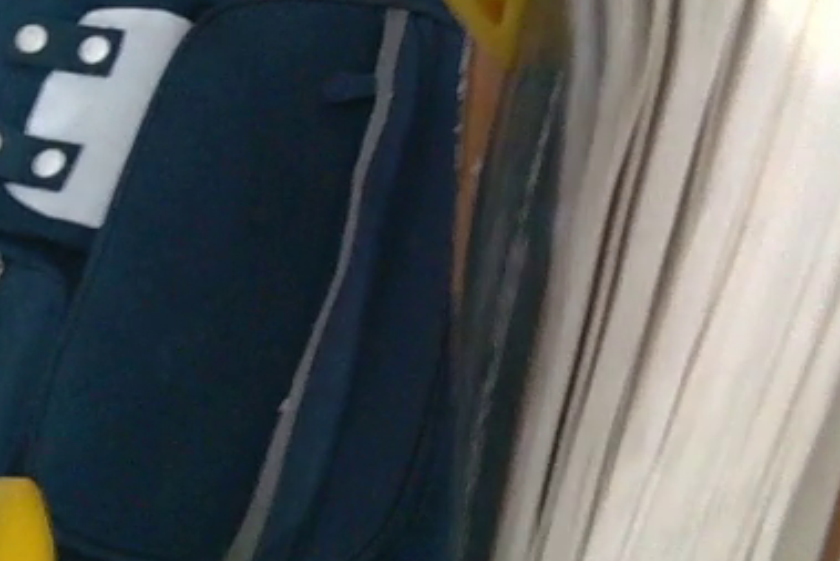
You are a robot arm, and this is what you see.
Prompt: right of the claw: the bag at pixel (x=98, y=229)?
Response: No.

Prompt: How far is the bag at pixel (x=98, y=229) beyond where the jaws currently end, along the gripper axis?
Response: I'd say 25.3 cm.

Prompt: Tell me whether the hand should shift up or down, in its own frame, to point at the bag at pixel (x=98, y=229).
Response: Move the gripper down.

